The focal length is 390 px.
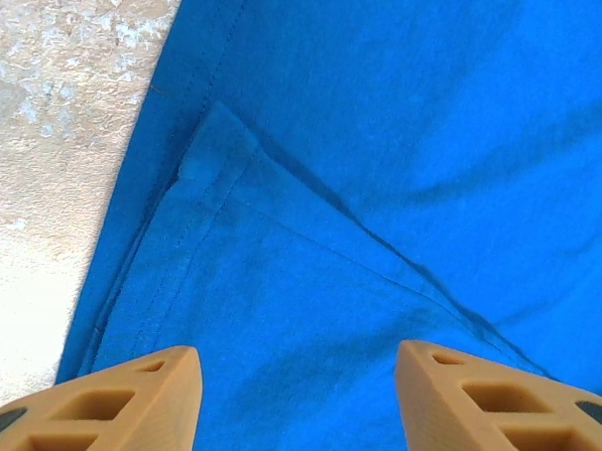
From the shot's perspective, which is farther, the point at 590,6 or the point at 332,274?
the point at 590,6

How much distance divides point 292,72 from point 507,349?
7.72 inches

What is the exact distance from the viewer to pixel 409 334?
18.7cm

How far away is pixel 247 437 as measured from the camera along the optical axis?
0.548 feet

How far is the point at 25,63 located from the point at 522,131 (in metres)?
0.205

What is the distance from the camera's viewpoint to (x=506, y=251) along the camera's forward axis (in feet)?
0.674

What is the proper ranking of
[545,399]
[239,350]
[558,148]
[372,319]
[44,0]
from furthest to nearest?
[558,148]
[372,319]
[239,350]
[44,0]
[545,399]

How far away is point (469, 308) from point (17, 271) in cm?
19.7

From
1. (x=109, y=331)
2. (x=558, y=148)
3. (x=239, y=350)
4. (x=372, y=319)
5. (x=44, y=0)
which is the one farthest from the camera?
(x=558, y=148)

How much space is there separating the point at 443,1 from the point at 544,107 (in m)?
0.079

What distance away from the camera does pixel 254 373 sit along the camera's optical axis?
0.531 ft

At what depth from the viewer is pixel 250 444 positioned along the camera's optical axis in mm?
169

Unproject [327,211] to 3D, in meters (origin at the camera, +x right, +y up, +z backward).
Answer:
(0.010, 0.006, -0.158)

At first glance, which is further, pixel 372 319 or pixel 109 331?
pixel 372 319

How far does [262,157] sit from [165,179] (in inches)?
1.34

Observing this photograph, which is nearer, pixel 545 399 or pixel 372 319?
pixel 545 399

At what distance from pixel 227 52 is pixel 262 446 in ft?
0.524

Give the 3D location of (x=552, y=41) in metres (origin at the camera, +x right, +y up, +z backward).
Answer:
(0.121, 0.088, -0.188)

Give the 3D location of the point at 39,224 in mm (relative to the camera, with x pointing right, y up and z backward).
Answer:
(-81, 0, -118)

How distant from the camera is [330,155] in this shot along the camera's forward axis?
0.503 ft

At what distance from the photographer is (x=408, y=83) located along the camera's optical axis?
0.528ft

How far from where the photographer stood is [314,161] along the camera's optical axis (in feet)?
0.495

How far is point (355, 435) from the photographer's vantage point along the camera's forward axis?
0.192 m
